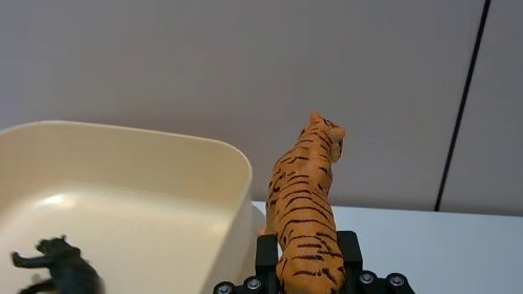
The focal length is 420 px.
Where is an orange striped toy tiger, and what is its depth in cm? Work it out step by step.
Position in the image: (305, 211)
Edges: (266, 222), (335, 222)
Size in the image = 335 − 266 = 69 px
Real size ≈ 2.8 cm
Distance = focal length × real size ÷ size in the image = 420 × 2.8 ÷ 69 = 17.0 cm
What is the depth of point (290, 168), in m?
0.175
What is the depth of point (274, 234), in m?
0.164
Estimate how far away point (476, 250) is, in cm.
35.8
